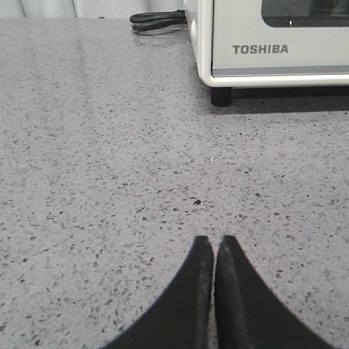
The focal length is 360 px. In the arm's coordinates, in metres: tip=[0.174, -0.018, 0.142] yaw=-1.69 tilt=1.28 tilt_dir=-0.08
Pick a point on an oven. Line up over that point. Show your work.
Oven: pixel (324, 52)
Going straight down, the gripper lands at: (221, 324)
Gap right in the image ≈ 0.078 m
Gap up in the image ≈ 0.181 m
Image right, in the arm's axes = (cos(yaw), sin(yaw)) = (cos(-1.69), sin(-1.69)) = (-0.119, -0.993)
Image up, in the arm's axes = (-sin(yaw), cos(yaw)) = (0.993, -0.119)
Move = gap right × image right + gap up × image up = 0.078 × (-0.119, -0.993) + 0.181 × (0.993, -0.119) = (0.170, -0.099) m
Target = tip + move = (0.174, -0.018) + (0.170, -0.099) = (0.344, -0.117) m
Length of the move = √(0.170² + (-0.099)²) = 0.197 m
Lined up already (within 0.02 m)? 0.197 ≥ 0.02, so no
